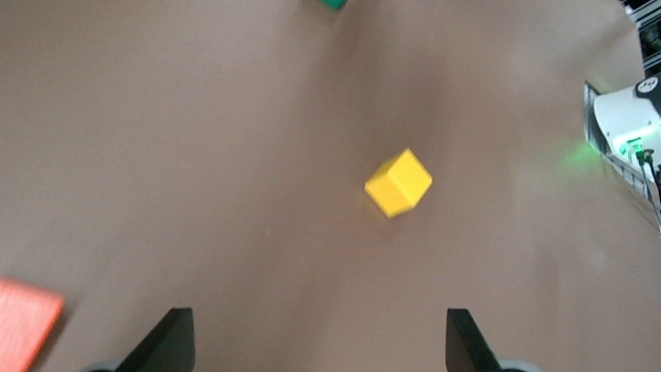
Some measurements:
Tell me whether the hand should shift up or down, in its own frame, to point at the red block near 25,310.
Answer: Down
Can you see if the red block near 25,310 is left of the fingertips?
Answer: Yes
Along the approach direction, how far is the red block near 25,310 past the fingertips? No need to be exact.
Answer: 4 inches
